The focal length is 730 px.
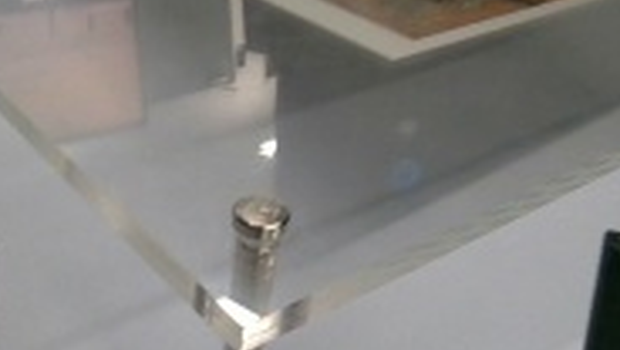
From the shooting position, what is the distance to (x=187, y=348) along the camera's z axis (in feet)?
0.519

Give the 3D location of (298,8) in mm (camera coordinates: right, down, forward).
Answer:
(-4, -42, 190)

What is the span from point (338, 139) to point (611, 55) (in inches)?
3.41

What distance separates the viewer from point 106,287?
16.3 centimetres

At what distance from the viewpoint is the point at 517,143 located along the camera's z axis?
14.1 centimetres

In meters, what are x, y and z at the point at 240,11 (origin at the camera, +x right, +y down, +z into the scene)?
(-0.018, -0.040, 0.184)

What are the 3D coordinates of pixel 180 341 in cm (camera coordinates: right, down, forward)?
(-2.9, 3.7, 15.9)

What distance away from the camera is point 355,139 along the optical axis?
5.33 inches

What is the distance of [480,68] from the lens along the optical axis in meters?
0.169

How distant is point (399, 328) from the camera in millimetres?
181

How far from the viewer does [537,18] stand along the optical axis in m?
0.203

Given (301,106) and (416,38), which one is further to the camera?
(416,38)

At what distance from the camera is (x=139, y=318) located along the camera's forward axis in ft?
0.526

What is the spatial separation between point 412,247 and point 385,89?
0.176 ft

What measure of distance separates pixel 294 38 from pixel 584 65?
0.218 feet

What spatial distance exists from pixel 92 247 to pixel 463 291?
0.096 meters

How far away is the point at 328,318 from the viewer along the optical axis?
0.580 ft
